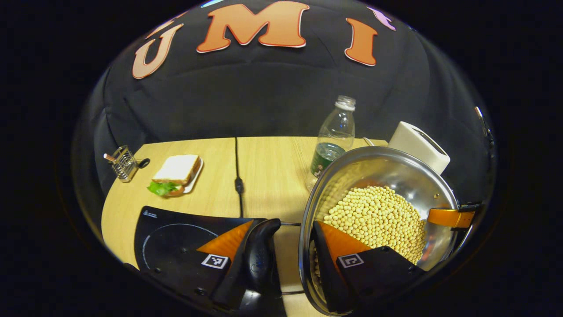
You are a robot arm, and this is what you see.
Checking: how far is the spot at <230, 237> from my camera right now? Answer in mm. No need to be exact. Digits only.

95

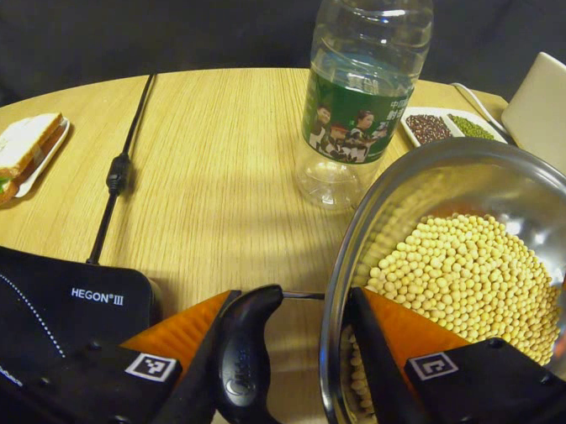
Checking: how far is the spot at <385, 300> from my camera right now? Answer in mm. No need to be exact. Digits only.

123

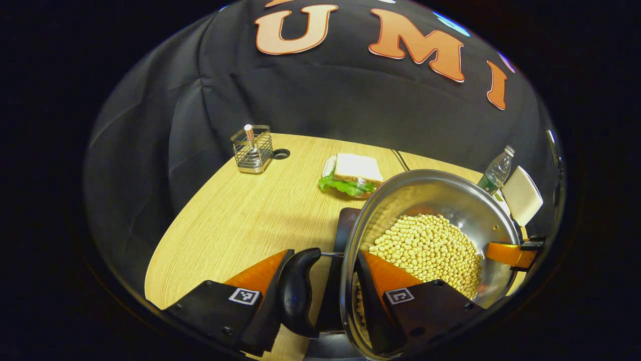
Checking: how far is the spot at <363, 279> from my camera right now? Answer in mm. No need to be exact. Digits only.

89

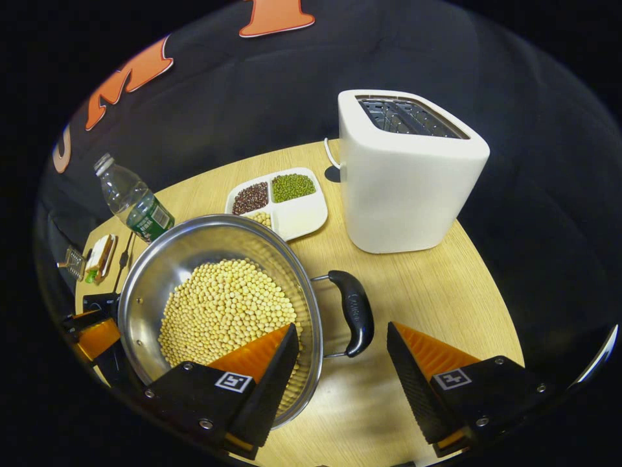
Checking: how far is the spot at <354, 199> from my camera right now? Answer in mm. No need to be exact. Digits only.

182

